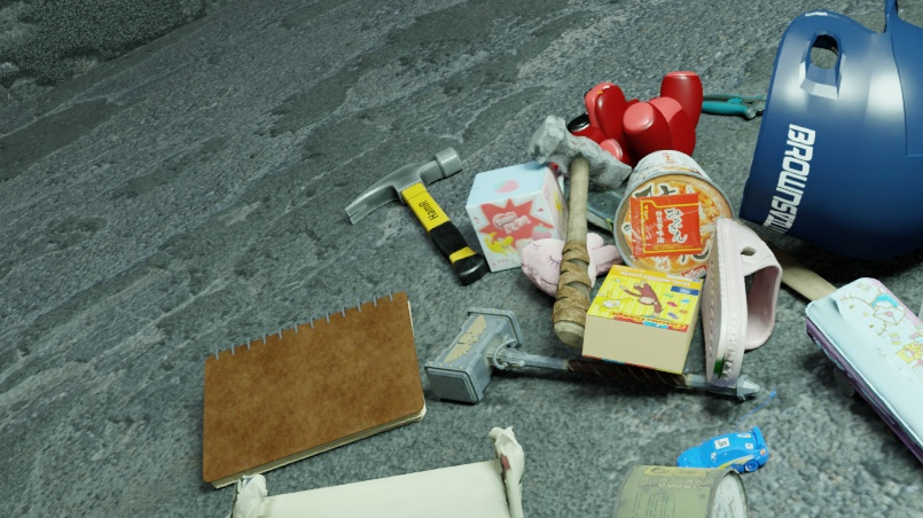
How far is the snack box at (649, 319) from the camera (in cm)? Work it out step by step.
Edge pixels: (587, 309), (693, 329)
Real span parallel to the image plane ≈ 9.9 cm
Span in the image = √((693 − 587)² + (329 − 309)²) = 108 px
Focal length ≈ 1050 px
Depth = focal length × real span ÷ span in the image = 1050 × 9.9 ÷ 108 = 96.2 cm
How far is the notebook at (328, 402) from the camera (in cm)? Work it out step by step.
Edge pixels: (202, 426), (416, 353)
Real span parallel to the image plane ≈ 23.0 cm
Span in the image = √((416 − 202)² + (426 − 353)²) = 226 px
Depth = focal length × real span ÷ span in the image = 1050 × 23.0 ÷ 226 = 106.9 cm
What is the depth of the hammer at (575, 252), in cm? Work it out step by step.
Edge pixels: (610, 153), (558, 338)
Real span parallel to the image plane ≈ 19.9 cm
Span in the image = √((610 − 558)² + (338 − 153)²) = 192 px
Depth = focal length × real span ÷ span in the image = 1050 × 19.9 ÷ 192 = 108.8 cm
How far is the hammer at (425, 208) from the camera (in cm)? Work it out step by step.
Edge pixels: (413, 162), (464, 285)
Real span parallel to the image plane ≈ 16.9 cm
Span in the image = √((464 − 413)² + (285 − 162)²) = 133 px
Depth = focal length × real span ÷ span in the image = 1050 × 16.9 ÷ 133 = 133.4 cm
